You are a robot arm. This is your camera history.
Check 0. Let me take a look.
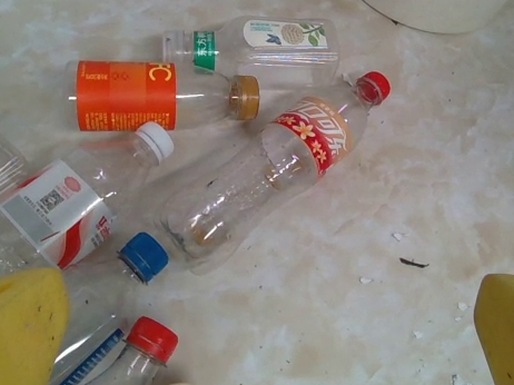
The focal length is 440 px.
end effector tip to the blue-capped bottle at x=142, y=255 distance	8.8 inches.
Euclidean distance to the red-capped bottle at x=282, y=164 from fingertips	9.8 inches.
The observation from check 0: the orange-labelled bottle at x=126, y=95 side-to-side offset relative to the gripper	4.5 inches to the left.
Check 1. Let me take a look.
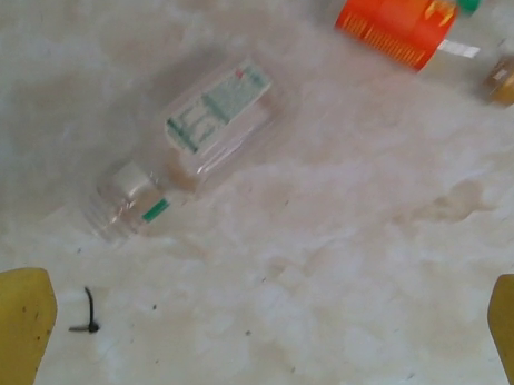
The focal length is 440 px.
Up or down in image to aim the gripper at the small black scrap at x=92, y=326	Down.
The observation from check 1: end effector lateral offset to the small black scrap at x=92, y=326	4.6 inches to the left.
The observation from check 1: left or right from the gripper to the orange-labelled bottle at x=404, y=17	Right.
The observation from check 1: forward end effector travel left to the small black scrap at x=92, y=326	5.2 inches.
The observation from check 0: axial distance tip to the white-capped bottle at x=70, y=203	6.5 inches.
